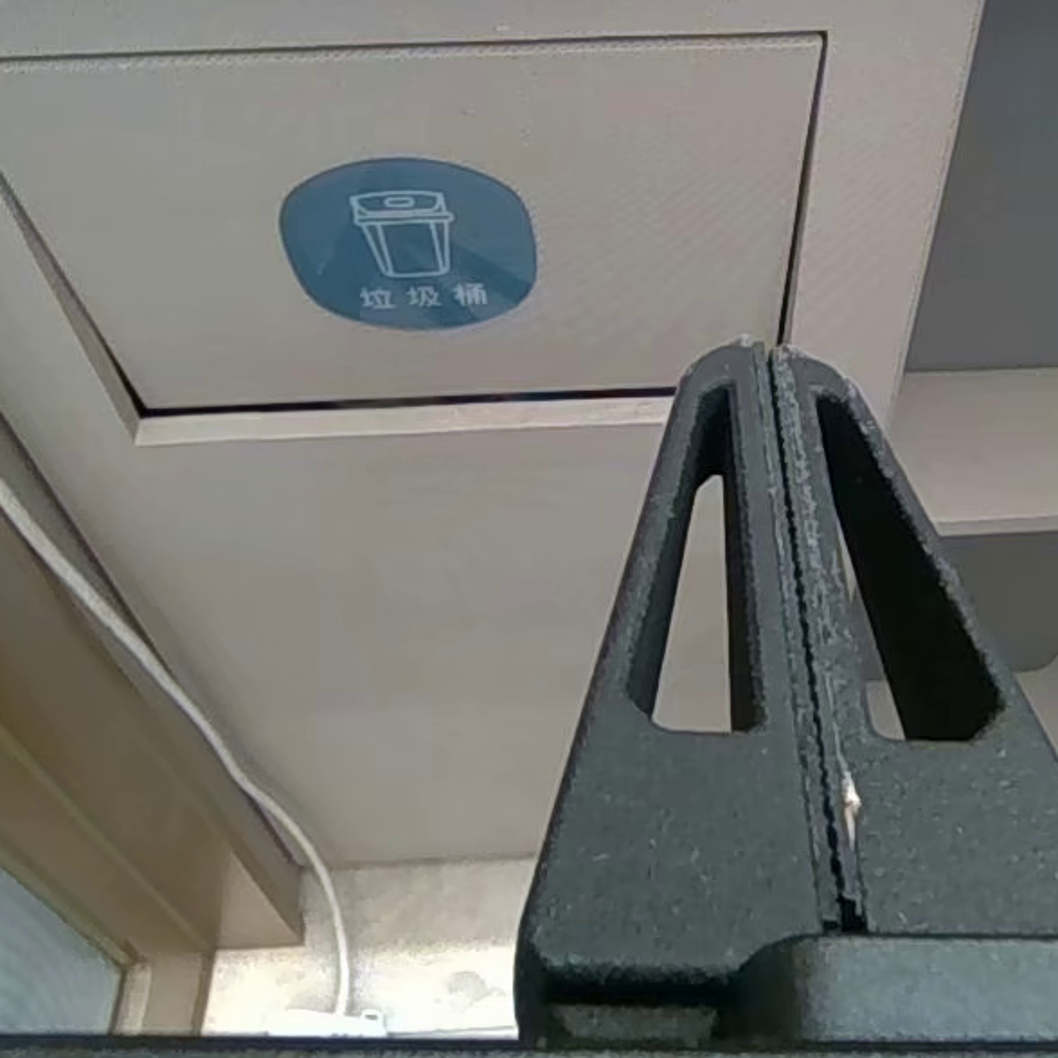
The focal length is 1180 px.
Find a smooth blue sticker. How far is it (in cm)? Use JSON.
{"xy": [402, 227], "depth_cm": 46.4}
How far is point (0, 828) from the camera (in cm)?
64.9
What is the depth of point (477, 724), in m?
0.783
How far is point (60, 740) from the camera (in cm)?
66.1
